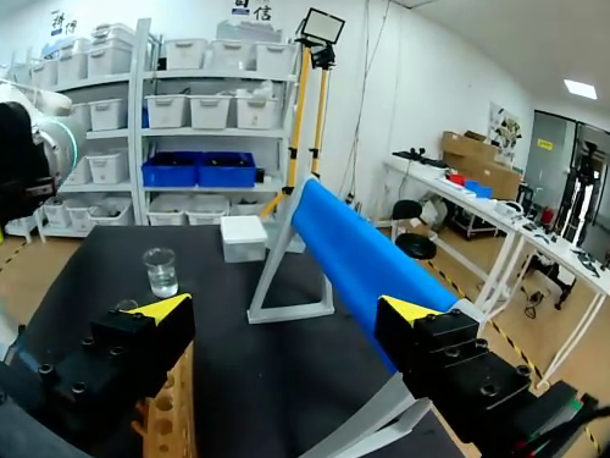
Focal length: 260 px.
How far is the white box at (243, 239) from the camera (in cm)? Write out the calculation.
Physical size ≈ 10.3 cm
Opposite edges: (222, 239), (266, 239)
Size in pixels = 266 - 222 = 44 px
Depth = focal length * physical size / size in pixels = 260 * 10.3 / 44 = 60.9 cm
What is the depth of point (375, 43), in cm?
219.4
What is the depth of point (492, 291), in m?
1.589
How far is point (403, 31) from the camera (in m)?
2.198
